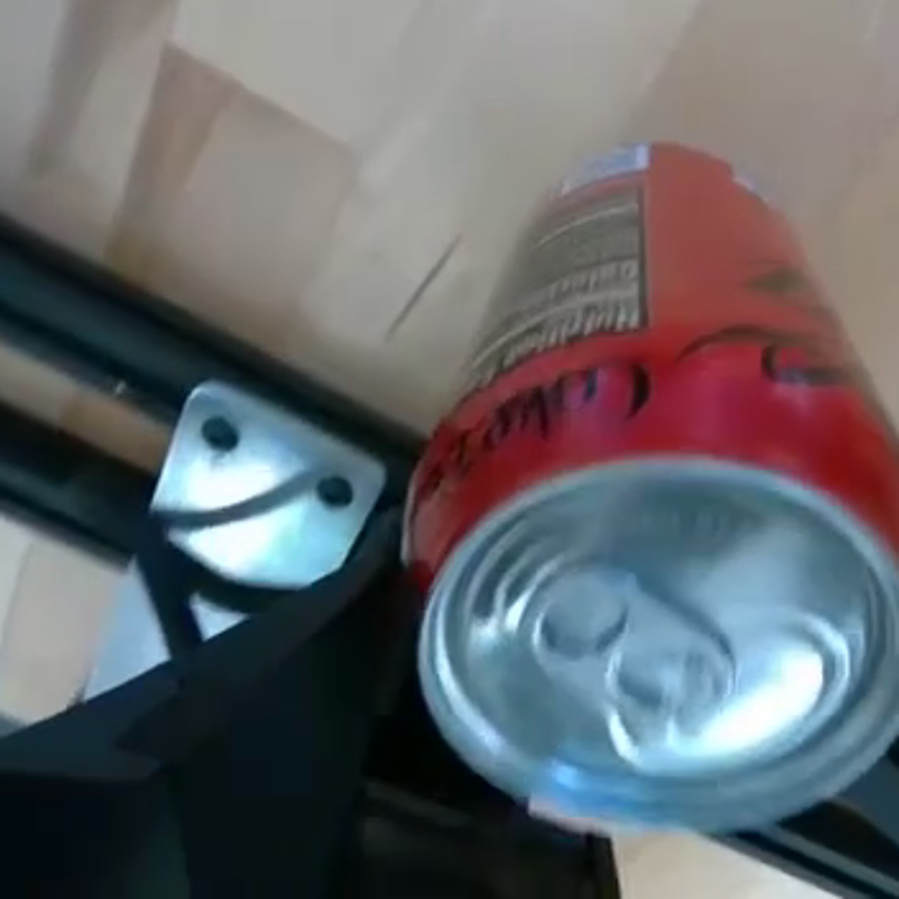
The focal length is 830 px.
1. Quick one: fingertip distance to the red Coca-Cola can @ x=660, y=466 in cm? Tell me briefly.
It measures 3.6 centimetres.
